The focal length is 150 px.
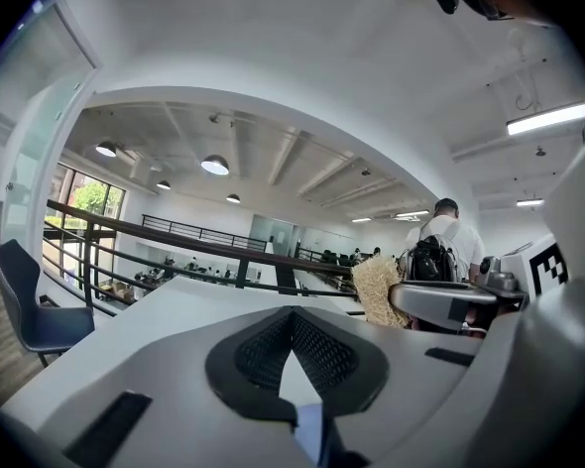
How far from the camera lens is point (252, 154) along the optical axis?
183.21 inches

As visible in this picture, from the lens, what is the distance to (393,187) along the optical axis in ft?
14.597

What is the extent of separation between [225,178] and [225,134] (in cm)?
268.3

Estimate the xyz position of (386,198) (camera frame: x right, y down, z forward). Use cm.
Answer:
(366.9, -138.1, 527.3)

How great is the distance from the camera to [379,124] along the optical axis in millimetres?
1432

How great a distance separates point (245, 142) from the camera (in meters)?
4.011

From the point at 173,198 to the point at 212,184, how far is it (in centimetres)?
190.3

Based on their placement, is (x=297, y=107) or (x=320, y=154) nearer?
(x=297, y=107)

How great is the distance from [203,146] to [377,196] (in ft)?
21.484

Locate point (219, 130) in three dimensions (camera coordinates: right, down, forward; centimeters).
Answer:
(-202.3, -290.7, 345.7)

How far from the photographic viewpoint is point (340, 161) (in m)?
4.071

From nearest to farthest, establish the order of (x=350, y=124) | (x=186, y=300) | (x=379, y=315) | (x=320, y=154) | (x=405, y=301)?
(x=405, y=301) → (x=379, y=315) → (x=186, y=300) → (x=350, y=124) → (x=320, y=154)

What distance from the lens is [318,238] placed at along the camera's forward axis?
689.1 cm

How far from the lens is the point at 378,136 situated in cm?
140.6

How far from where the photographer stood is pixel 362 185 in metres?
5.020

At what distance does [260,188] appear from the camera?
21.431 ft

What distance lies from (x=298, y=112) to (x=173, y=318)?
5.375 feet

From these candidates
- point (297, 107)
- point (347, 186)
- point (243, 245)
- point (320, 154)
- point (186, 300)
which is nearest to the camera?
point (186, 300)

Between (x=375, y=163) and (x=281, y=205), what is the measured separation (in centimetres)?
546.7

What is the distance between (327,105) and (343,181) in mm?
4234

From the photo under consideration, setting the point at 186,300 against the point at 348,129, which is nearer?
the point at 186,300

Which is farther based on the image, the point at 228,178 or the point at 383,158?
the point at 228,178

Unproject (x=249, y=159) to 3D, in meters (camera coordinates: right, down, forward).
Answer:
(-1.541, -2.699, 4.951)
